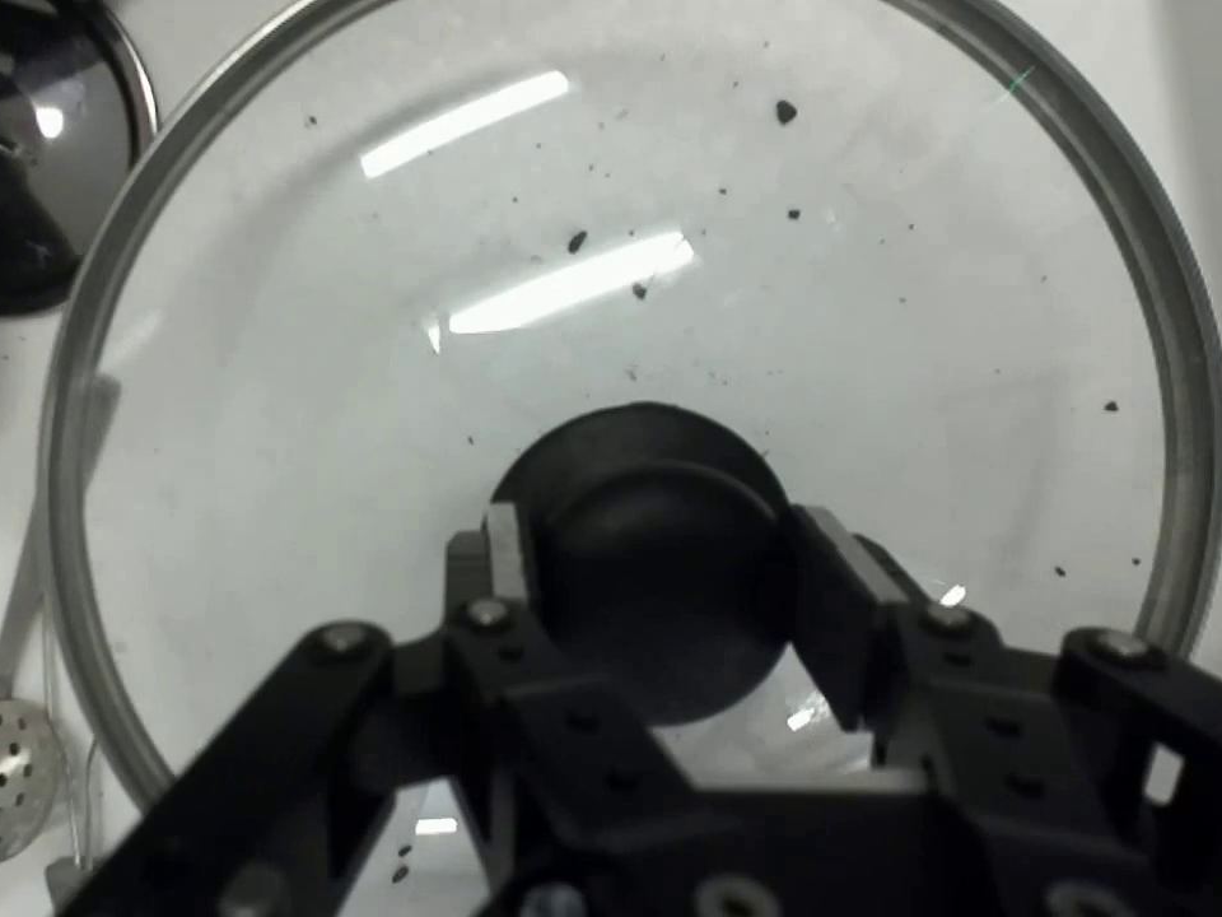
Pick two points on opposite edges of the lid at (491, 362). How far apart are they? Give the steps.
True size: about 24.2 cm
Edges: (44, 430), (1192, 258)
Apparent size = sqrt((1192 - 44)^2 + (430 - 258)^2) = 1161 px
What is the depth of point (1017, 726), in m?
0.097
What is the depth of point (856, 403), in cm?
27.3
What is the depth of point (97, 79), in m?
0.262
